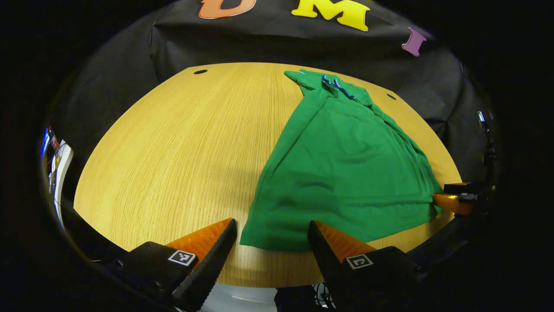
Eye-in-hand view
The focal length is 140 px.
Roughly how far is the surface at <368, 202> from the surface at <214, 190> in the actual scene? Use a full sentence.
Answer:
The Euclidean distance from the surface at <368, 202> to the surface at <214, 190> measures 206 millimetres.
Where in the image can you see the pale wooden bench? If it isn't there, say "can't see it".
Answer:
<173, 151>
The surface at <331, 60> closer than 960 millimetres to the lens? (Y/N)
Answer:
Y
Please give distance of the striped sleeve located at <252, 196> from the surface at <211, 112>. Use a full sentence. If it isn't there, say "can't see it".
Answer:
can't see it
